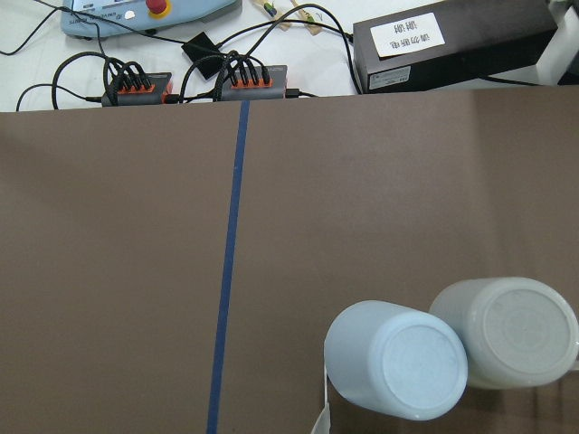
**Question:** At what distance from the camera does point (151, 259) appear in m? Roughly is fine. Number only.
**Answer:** 0.44

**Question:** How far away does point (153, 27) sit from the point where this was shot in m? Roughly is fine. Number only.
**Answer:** 0.63

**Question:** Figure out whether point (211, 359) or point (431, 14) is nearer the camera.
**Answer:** point (211, 359)

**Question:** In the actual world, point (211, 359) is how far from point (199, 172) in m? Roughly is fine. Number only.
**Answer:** 0.20

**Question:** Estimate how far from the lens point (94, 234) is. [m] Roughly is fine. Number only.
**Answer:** 0.46

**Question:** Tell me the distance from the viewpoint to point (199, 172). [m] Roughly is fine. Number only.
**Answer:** 0.46

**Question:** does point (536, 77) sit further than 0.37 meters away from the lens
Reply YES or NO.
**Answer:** YES.

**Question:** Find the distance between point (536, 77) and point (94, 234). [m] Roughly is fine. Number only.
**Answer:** 0.58

